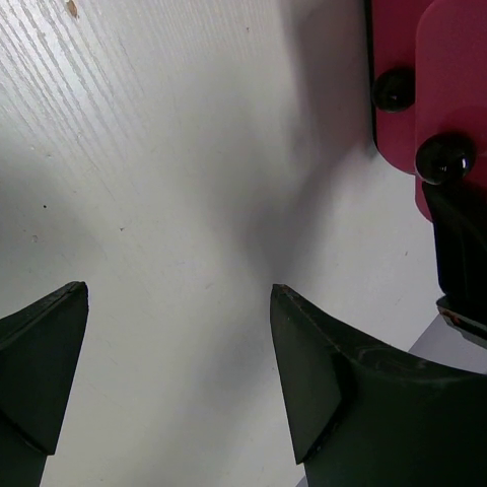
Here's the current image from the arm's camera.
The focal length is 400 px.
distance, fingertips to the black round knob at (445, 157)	7.0in
